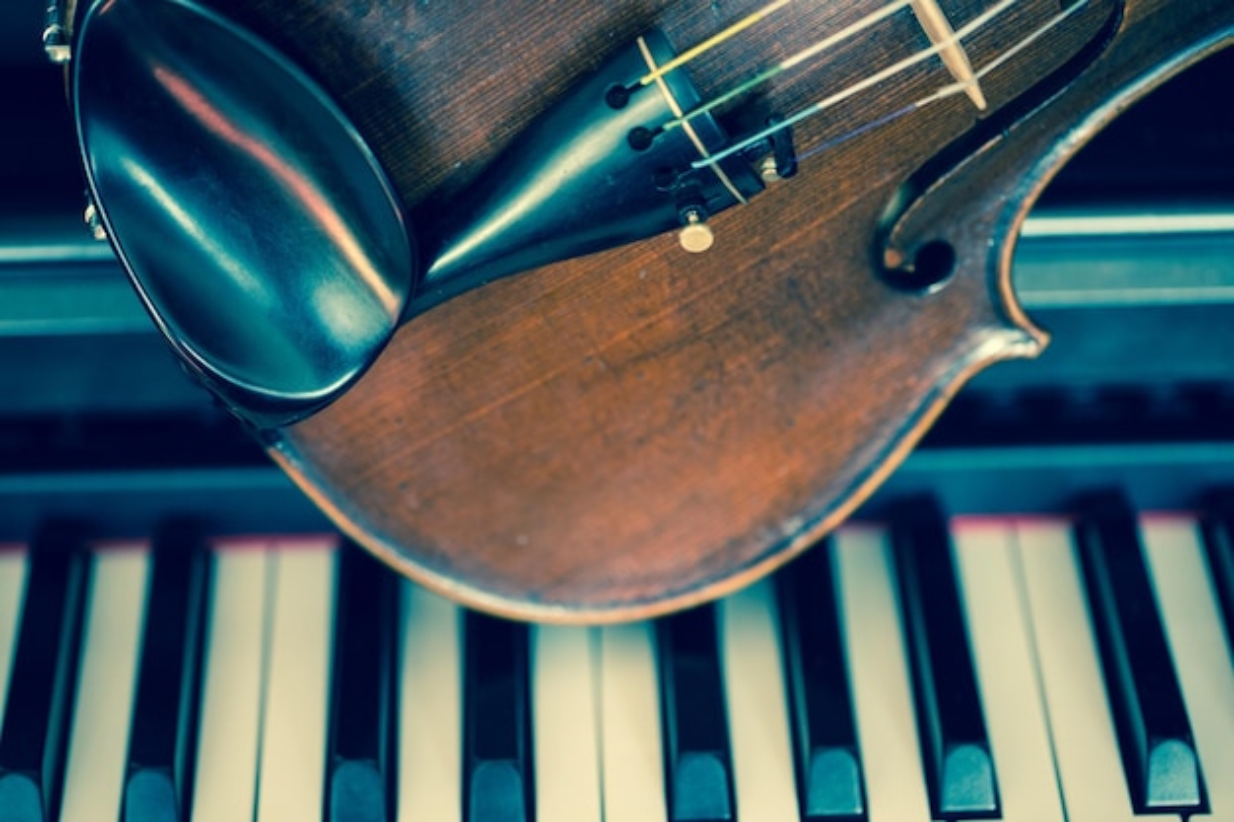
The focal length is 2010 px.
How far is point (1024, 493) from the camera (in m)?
0.447
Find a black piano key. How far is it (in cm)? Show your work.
Position in the image: (1136, 661)
Edge pixels: (1096, 499), (1171, 811)
Apparent size = sqrt((1171 - 1096)**2 + (811 - 499)**2) = 321 px
Real size ~ 6.9 cm
Distance from the camera = focal length * real size / apparent size = 2010 * 6.9 / 321 = 43.2 cm
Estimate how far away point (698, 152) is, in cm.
37.2
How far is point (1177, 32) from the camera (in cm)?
39.3
